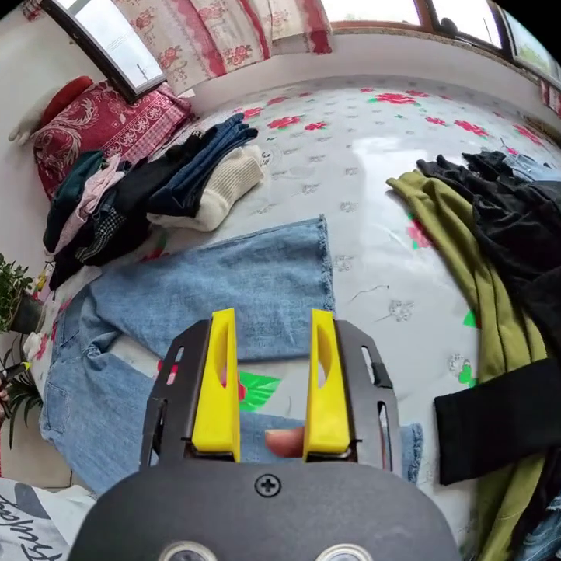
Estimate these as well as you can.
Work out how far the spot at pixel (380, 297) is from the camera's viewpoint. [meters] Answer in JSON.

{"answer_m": 0.304}

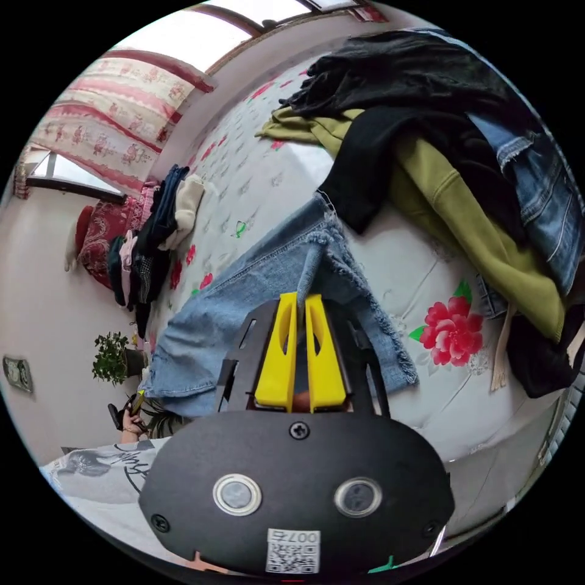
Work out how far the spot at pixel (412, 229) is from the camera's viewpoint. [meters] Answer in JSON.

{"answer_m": 0.176}

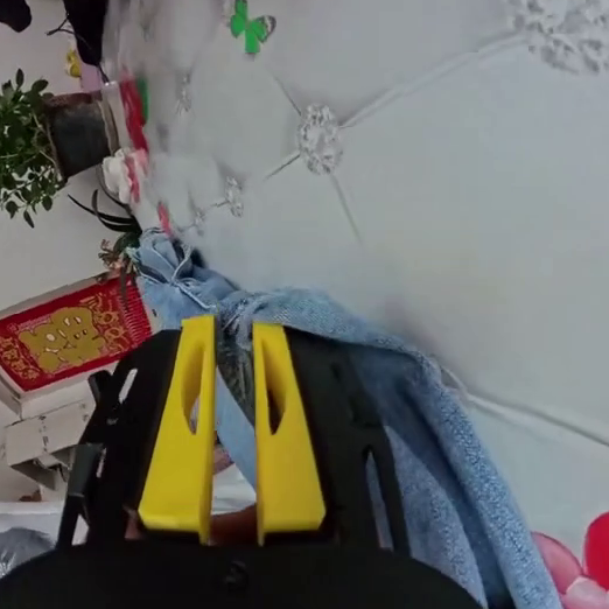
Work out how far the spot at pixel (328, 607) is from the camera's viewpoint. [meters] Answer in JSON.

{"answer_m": 0.040}

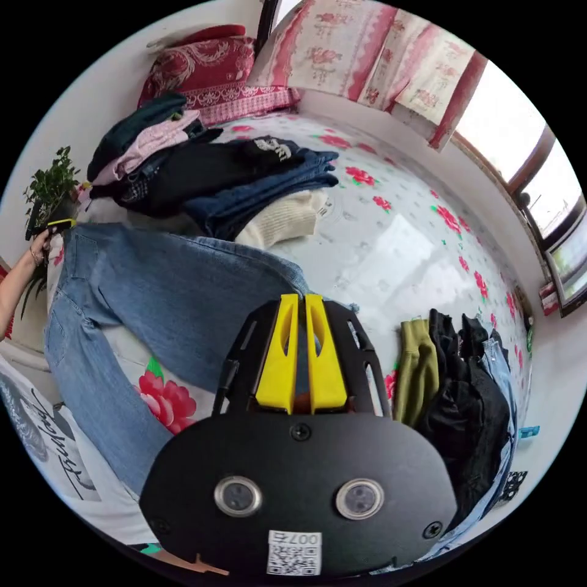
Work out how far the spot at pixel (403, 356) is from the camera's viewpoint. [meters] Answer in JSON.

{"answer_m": 0.331}

